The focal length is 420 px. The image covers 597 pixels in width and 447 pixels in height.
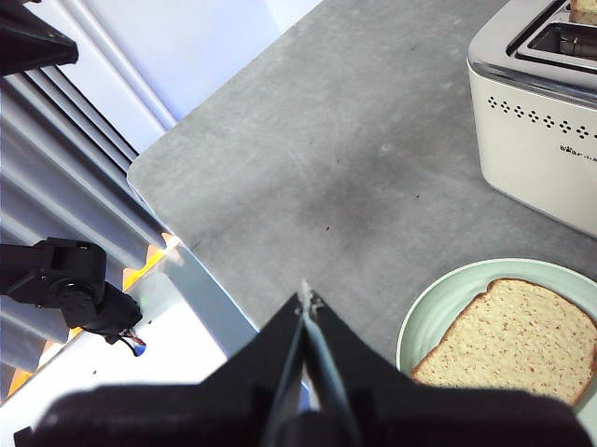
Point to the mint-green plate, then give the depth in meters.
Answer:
[429,312], 0.421 meters

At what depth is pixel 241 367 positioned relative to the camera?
85 millimetres

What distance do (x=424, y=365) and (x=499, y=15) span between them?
0.32 metres

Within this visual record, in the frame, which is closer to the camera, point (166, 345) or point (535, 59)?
point (535, 59)

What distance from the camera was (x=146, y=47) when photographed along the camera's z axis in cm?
124.3

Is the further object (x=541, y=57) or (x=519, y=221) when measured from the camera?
(x=519, y=221)

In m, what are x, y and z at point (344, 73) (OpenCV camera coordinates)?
(0.068, -0.263, 0.740)

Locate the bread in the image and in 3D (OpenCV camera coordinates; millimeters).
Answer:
[513, 331], at (182, 97, 371)

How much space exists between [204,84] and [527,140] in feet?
3.92

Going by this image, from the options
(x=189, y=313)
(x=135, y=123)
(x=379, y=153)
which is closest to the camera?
(x=189, y=313)

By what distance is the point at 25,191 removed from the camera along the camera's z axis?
50.37 inches

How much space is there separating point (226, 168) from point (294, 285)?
0.937ft

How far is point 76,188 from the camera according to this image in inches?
55.41

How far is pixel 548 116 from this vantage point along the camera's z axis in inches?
12.98

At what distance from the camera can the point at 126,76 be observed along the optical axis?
127.2cm

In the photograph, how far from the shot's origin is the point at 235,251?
0.59 meters

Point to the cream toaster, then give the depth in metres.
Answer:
(541, 130), 0.346 metres

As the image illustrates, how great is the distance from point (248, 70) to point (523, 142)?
644 millimetres

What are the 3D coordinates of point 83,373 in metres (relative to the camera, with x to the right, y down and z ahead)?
(-0.295, 0.202, 0.560)

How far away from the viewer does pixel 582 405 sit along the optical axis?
0.34 m
